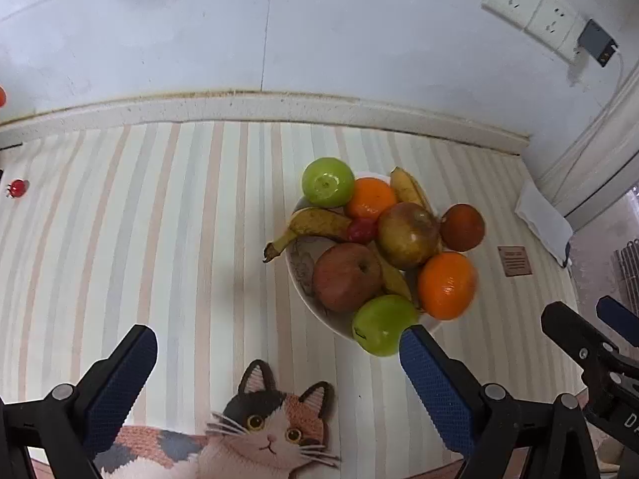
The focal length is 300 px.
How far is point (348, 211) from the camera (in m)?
0.316
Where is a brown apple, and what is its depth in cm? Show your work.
Location: (347, 275)
Edges: (318, 299), (373, 253)
Size in pixels = √((373 - 318)² + (299 - 253)²) = 72 px
True size ≈ 6.3 cm
Distance from the camera = focal length · true size / size in pixels = 300 · 6.3 / 72 = 26.2 cm
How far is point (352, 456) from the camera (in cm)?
23.6
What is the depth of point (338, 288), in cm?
25.2
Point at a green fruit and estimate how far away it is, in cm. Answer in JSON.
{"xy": [380, 322], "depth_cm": 22.7}
